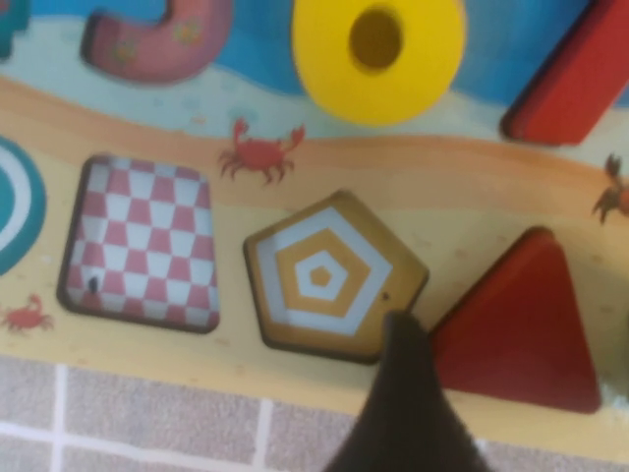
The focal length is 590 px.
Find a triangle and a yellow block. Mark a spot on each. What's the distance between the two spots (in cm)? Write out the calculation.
Triangle: pixel (512, 343), depth: about 11.9 cm
Yellow block: pixel (376, 63), depth: about 10.8 cm
Gap in the image plane: about 6.0 cm
Depth gap = 11.9 - 10.8 = 1.1 cm
Straight-line distance = sqrt(gap in the image plane^2 + depth gap^2) = sqrt(6.0^2 + 1.1^2) = 6.1 cm
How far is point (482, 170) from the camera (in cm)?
11.2
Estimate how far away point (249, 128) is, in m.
0.115
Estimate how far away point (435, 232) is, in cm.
11.7
